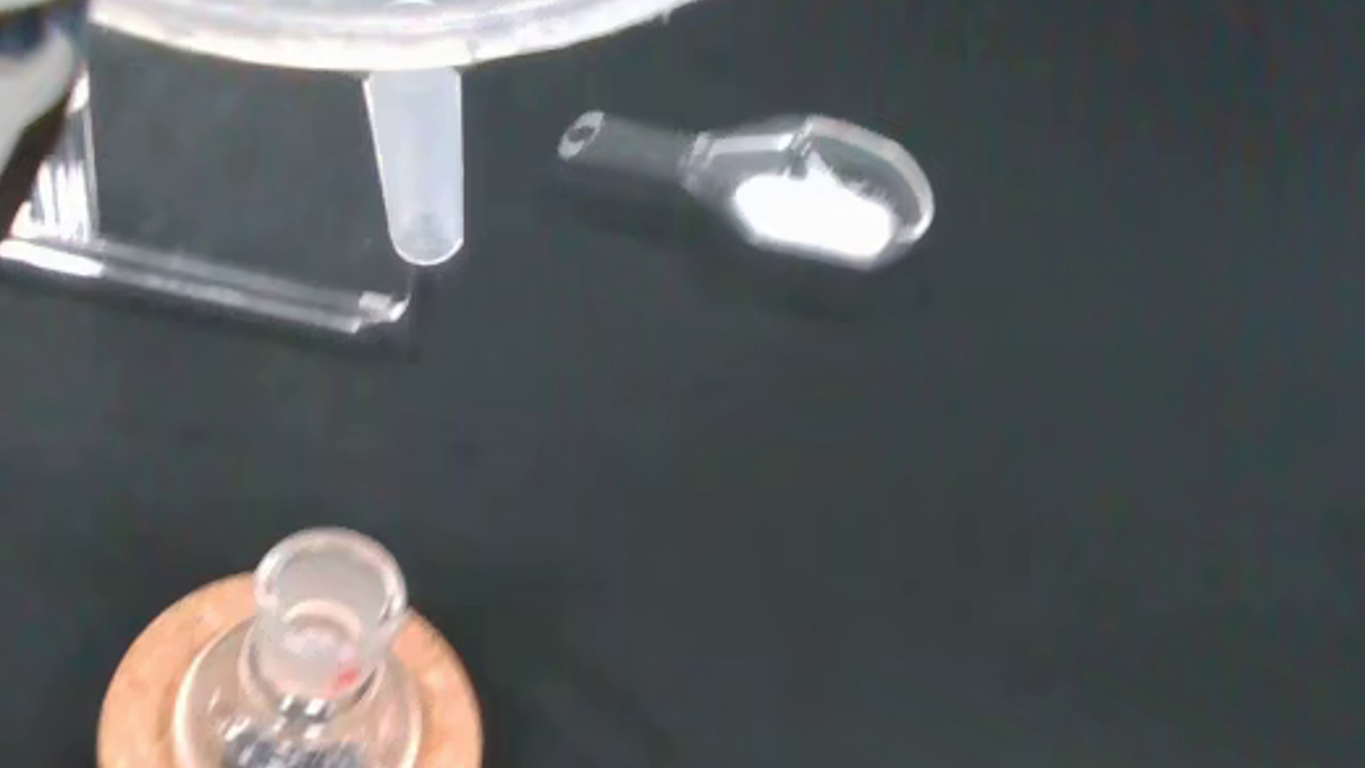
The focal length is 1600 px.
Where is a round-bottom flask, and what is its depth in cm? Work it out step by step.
Location: (297, 727)
Opposite edges: (179, 689), (415, 689)
Size in the image = 415 − 179 = 236 px
Real size ≈ 4.8 cm
Depth = focal length × real size / size in the image = 1600 × 4.8 / 236 = 32.5 cm
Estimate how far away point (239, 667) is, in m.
0.309
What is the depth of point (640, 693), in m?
0.386
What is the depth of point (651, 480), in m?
0.415
